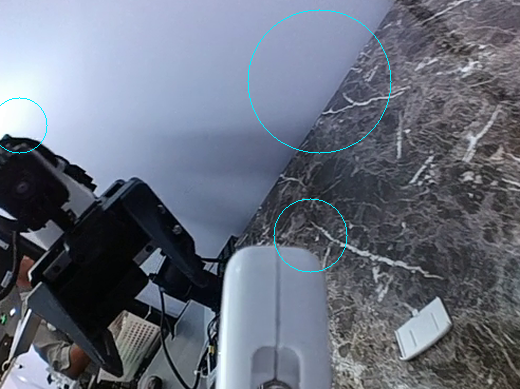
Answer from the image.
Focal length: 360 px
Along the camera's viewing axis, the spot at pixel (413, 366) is 9.5 in out.
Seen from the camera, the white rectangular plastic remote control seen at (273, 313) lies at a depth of 2.0 in.
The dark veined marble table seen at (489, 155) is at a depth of 11.0 in.
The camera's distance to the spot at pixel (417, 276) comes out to 11.4 in.
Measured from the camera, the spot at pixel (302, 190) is 24.7 in away.
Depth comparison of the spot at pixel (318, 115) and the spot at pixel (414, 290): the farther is the spot at pixel (318, 115).
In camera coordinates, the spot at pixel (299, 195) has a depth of 24.8 in.
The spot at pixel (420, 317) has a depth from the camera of 10.3 in.
